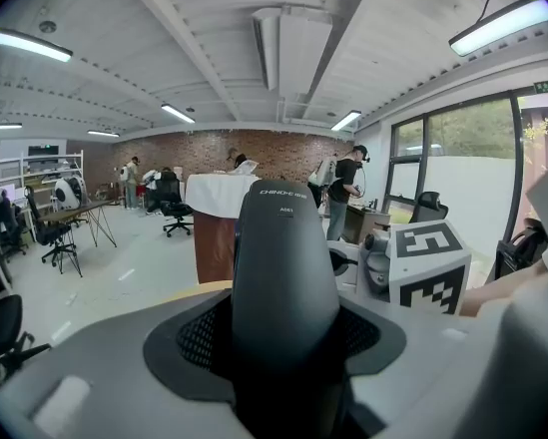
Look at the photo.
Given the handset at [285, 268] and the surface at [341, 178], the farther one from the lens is the surface at [341, 178].
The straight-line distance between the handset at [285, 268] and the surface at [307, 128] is 4.45 metres.
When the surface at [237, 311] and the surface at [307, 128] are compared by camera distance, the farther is the surface at [307, 128].
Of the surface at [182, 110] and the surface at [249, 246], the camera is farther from the surface at [182, 110].
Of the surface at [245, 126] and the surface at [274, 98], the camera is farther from the surface at [245, 126].
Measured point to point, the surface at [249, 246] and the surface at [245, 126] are 4.40 metres apart.
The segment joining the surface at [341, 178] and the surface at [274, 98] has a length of 2.22 metres.
